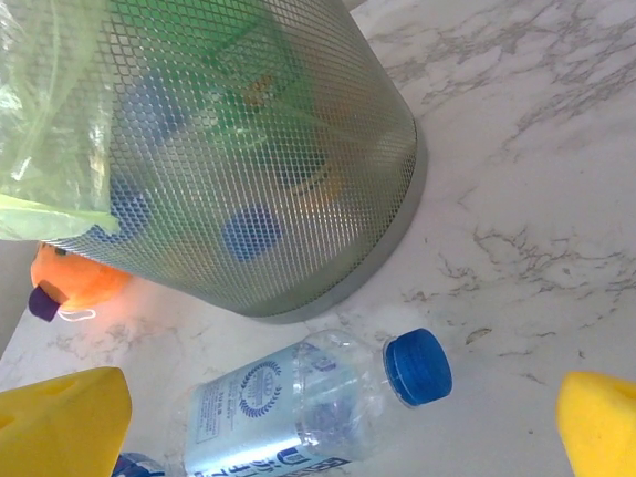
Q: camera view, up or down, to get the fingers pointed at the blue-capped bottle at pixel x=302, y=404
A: down
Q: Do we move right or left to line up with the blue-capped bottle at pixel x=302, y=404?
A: left
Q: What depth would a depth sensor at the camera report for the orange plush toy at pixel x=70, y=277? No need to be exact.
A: 17 inches
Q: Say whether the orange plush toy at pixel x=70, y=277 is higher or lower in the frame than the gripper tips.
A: higher
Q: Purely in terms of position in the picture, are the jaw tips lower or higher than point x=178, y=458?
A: higher
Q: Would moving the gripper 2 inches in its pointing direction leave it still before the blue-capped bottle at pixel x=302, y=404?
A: yep
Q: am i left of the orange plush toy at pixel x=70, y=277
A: nope
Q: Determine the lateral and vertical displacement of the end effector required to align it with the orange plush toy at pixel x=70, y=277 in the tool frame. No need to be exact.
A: left 11 inches and down 6 inches
